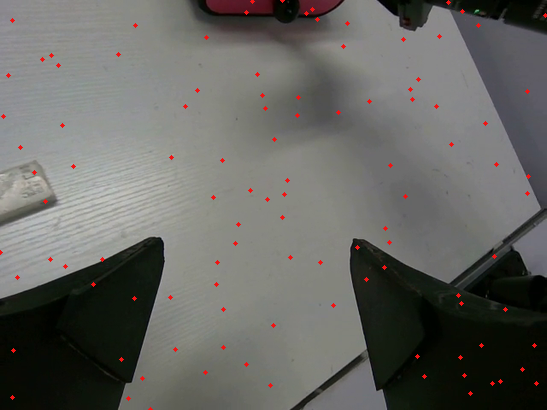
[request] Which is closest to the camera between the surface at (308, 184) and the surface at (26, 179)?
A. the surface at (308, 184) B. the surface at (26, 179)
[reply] B
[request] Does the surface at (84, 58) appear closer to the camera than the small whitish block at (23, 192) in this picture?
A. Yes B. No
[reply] B
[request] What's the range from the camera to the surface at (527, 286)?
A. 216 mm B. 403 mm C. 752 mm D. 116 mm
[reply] B
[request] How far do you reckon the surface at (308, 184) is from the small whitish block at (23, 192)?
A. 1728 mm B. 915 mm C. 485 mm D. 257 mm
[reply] D
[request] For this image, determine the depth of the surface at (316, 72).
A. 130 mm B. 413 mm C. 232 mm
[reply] B
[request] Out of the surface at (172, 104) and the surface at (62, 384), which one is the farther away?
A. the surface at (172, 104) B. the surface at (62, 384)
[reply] A
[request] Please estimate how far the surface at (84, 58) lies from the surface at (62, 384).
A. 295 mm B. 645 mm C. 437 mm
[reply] A
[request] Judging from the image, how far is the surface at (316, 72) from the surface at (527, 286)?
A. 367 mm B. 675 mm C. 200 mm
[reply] A
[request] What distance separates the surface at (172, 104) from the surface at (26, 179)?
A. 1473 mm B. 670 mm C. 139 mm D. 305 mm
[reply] C
